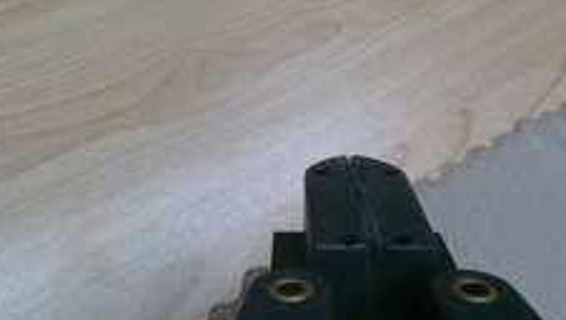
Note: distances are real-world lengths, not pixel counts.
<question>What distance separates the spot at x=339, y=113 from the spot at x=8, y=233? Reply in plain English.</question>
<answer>From the spot at x=339, y=113 to the spot at x=8, y=233 it is 4.5 in.</answer>
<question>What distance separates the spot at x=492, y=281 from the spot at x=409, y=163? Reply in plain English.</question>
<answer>From the spot at x=492, y=281 to the spot at x=409, y=163 it is 4.7 in.</answer>
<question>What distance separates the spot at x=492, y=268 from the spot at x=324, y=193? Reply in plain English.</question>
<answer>From the spot at x=492, y=268 to the spot at x=324, y=193 it is 4.0 in.</answer>
